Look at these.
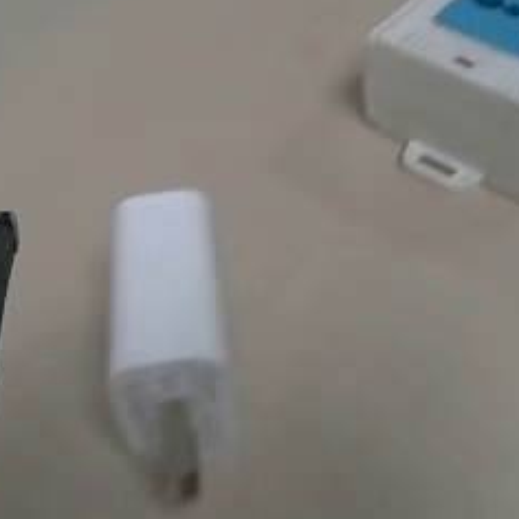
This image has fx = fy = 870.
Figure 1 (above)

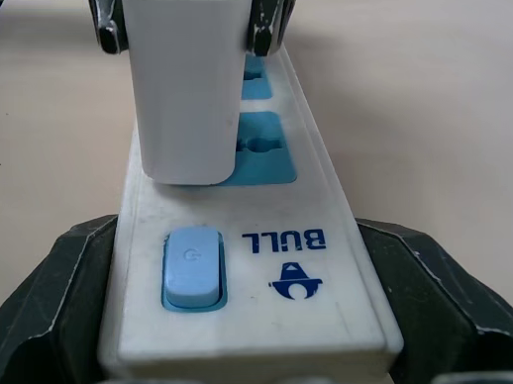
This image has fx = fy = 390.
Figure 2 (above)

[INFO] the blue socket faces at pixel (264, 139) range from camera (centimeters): 11
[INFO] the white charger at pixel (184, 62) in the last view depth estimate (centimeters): 7
